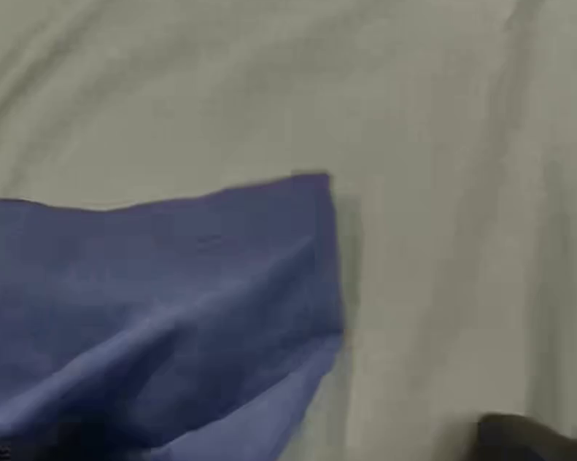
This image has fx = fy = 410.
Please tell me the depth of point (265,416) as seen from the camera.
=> ~8.2 centimetres.
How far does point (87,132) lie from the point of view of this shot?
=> ~14.9 centimetres.
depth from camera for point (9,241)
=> ~10.0 centimetres.
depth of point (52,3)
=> ~21.1 centimetres.
